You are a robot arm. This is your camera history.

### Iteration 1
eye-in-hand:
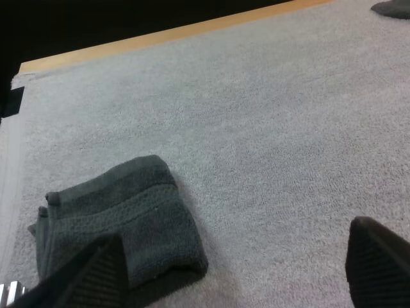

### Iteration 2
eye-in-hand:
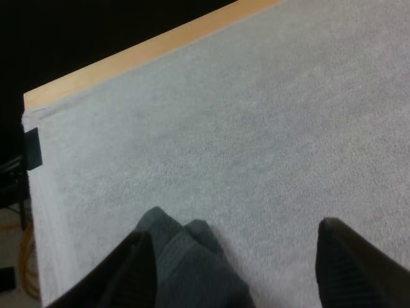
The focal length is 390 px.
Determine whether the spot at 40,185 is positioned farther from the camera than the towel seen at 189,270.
Yes
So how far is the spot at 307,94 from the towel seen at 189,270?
0.278 m
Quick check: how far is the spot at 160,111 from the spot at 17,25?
0.282 m
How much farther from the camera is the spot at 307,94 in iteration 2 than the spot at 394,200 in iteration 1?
0.151 m
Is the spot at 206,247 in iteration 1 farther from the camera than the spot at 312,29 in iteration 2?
No
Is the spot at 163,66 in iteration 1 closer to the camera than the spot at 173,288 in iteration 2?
No
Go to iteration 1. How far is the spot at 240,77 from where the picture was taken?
0.538 m
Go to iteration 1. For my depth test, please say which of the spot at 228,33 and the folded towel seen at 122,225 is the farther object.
The spot at 228,33
